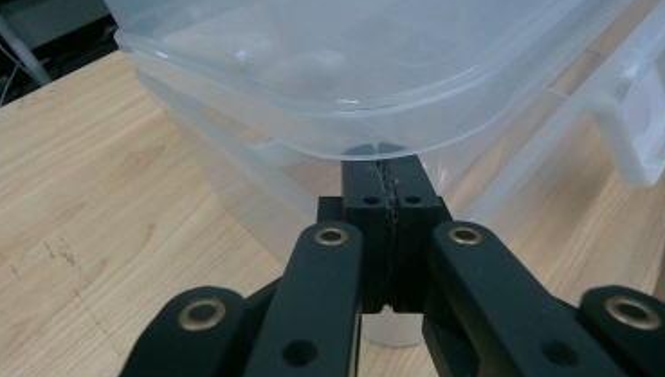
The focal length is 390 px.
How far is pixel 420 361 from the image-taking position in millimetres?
183

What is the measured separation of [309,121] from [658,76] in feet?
0.610

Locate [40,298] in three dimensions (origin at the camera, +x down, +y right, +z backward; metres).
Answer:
(0.063, -0.167, -0.231)

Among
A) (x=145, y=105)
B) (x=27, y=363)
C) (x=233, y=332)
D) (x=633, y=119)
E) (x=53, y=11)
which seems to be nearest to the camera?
(x=233, y=332)

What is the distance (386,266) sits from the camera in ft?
0.290

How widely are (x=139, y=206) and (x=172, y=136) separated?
70 mm

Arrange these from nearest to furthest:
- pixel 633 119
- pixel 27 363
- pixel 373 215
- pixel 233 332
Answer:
pixel 233 332
pixel 373 215
pixel 633 119
pixel 27 363

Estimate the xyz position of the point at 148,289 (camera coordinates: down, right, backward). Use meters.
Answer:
(0.057, -0.104, -0.226)

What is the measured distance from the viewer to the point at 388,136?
108mm

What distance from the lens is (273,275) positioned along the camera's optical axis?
0.222 metres

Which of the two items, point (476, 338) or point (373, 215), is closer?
point (476, 338)

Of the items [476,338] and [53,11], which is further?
[53,11]

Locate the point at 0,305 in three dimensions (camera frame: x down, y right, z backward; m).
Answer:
(0.067, -0.189, -0.231)

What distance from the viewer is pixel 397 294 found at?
8.9cm

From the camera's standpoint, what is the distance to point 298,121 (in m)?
0.106

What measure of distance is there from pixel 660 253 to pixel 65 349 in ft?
1.044

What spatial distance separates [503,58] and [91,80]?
0.394 metres

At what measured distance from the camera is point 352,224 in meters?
0.086

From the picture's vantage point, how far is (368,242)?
3.39 inches

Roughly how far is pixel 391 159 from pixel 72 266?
0.746ft

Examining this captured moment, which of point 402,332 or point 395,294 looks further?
point 402,332

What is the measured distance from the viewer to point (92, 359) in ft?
0.668

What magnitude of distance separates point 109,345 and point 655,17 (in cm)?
31.1
